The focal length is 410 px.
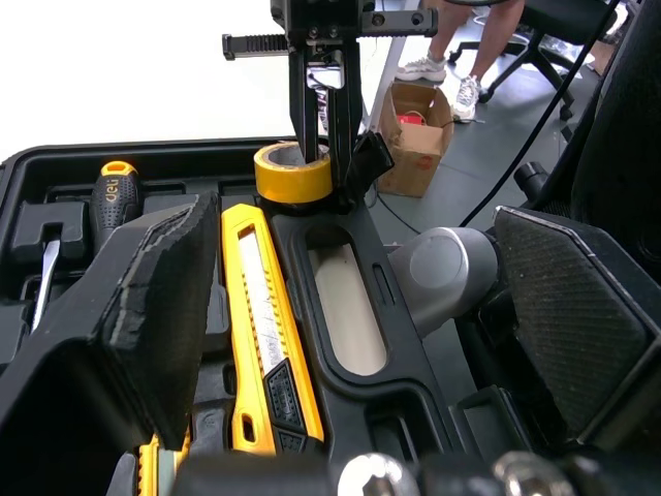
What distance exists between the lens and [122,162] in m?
0.251

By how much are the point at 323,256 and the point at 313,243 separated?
0.010 meters

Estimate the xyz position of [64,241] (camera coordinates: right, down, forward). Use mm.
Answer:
(-136, -2, 203)

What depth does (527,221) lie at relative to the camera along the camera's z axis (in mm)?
87

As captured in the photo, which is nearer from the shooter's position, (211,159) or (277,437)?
(277,437)

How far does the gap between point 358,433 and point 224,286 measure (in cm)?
9.9

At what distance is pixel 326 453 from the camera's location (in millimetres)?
163

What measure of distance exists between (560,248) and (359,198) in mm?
191

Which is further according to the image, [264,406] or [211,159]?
[211,159]

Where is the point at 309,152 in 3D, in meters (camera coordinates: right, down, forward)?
(-0.013, -0.056, 0.245)

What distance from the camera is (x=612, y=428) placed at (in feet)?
0.207

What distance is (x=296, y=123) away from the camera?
0.244 m

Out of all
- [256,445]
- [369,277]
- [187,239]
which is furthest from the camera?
[369,277]

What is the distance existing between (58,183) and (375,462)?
27.6 cm

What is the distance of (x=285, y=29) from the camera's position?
0.711 ft

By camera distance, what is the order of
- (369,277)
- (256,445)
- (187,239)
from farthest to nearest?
(369,277) > (256,445) > (187,239)

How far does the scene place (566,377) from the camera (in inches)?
2.84

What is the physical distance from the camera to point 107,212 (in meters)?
0.221

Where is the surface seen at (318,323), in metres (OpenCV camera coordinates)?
(-0.006, 0.039, 0.200)

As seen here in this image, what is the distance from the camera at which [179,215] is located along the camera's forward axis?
79mm

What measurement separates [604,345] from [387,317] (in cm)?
14.4

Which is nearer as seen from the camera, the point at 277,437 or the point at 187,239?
the point at 187,239

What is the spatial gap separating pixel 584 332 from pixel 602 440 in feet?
0.058
